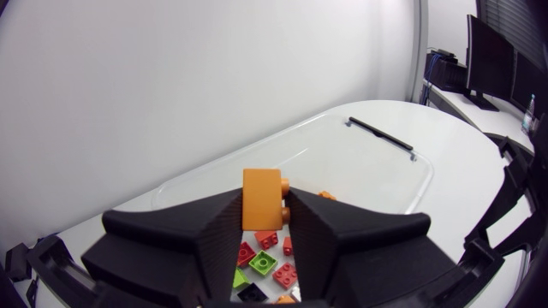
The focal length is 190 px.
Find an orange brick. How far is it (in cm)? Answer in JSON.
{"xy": [262, 198], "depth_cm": 9.4}
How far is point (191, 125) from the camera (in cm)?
44.8
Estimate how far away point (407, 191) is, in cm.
33.8
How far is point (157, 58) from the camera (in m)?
0.336
